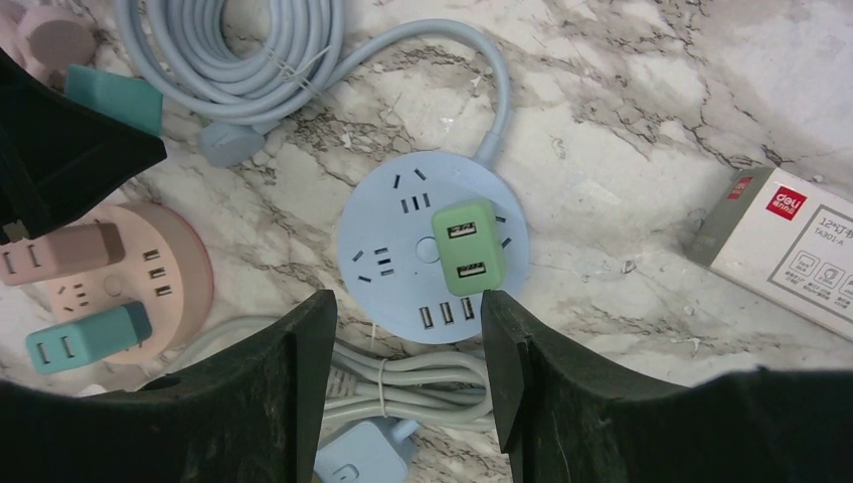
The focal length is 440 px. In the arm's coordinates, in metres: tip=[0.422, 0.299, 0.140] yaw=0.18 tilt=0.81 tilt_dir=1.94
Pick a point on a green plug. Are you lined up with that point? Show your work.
Green plug: at (463, 221)
Going straight down, the gripper lands at: (434, 276)
Gap right in the picture: about 0.014 m
Gap up in the picture: about 0.024 m
Picture right, in the arm's axes = (cos(yaw), sin(yaw)) = (cos(0.18), sin(0.18)) = (0.984, 0.179)
Picture up, in the arm's axes = (-sin(yaw), cos(yaw)) = (-0.179, 0.984)
Move = gap right * picture right + gap up * picture up = 0.014 * (0.984, 0.179) + 0.024 * (-0.179, 0.984) = (0.009, 0.026) m
Goal = tip + move = (0.422, 0.299) + (0.009, 0.026) = (0.431, 0.325) m
Distance to move = sqrt(0.009^2 + 0.026^2) = 0.028 m
Lined up (within 0.02 m)? 0.028 >= 0.02, so no
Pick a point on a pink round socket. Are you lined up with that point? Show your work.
Pink round socket: at (54, 32)
Going straight down, the gripper lands at: (434, 276)
Gap right in the picture: about -0.249 m
Gap up in the picture: about 0.142 m
Picture right, in the arm's axes = (cos(yaw), sin(yaw)) = (cos(0.18), sin(0.18)) = (0.984, 0.179)
Picture up, in the arm's axes = (-sin(yaw), cos(yaw)) = (-0.179, 0.984)
Move = gap right * picture right + gap up * picture up = -0.249 * (0.984, 0.179) + 0.142 * (-0.179, 0.984) = (-0.270, 0.095) m
Goal = tip + move = (0.422, 0.299) + (-0.270, 0.095) = (0.152, 0.394) m
Distance to move = sqrt((-0.270)^2 + 0.095^2) = 0.286 m
Lined up (within 0.02 m)? 0.286 >= 0.02, so no
